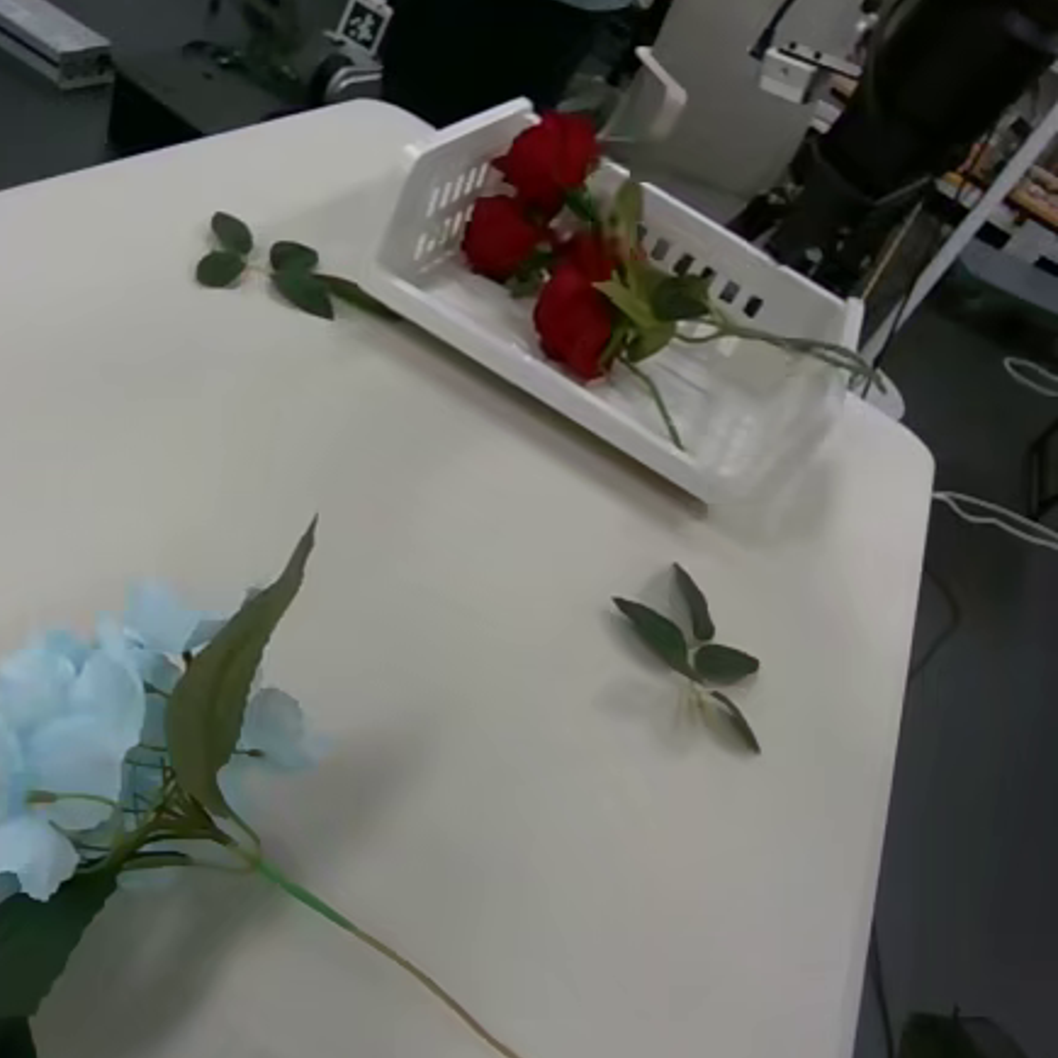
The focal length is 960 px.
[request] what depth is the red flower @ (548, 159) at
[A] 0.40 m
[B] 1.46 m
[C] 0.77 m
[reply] [C]
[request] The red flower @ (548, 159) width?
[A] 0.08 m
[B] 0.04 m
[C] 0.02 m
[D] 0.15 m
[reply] [A]
